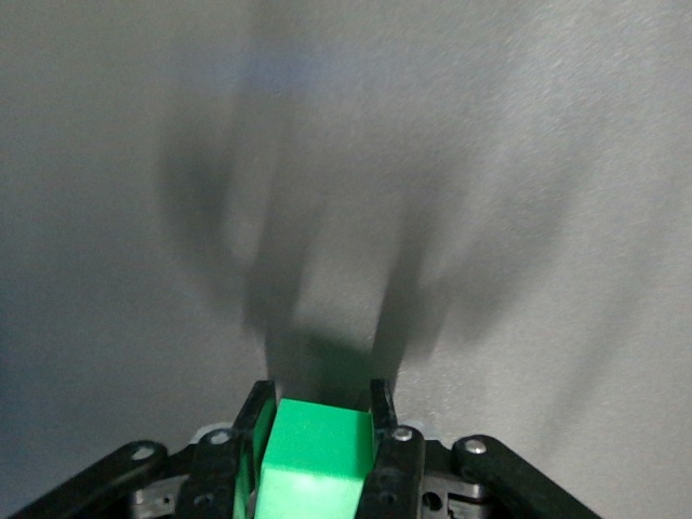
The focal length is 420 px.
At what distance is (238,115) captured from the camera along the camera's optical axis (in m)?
0.14

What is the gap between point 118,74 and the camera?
147 millimetres

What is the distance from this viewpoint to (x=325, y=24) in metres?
0.13

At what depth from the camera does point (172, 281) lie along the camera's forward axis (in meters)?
0.17

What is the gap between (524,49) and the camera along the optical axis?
0.12m

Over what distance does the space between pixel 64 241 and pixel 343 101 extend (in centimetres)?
12.7

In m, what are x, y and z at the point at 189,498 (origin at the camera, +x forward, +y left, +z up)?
(0.087, 0.034, -0.049)

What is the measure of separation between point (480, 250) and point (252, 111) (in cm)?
9.0

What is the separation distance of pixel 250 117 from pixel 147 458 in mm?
108

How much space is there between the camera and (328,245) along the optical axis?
0.491 ft

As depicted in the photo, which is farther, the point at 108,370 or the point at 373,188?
the point at 108,370

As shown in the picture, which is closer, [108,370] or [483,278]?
[483,278]

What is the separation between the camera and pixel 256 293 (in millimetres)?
160

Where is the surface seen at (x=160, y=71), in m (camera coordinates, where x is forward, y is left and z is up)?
(0.144, 0.065, 0.066)

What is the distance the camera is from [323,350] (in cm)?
16.1

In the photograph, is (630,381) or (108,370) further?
(108,370)

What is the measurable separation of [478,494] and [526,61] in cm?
12.0

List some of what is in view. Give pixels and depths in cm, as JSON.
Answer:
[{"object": "green cube", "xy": [315, 455], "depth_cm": 12.1}]
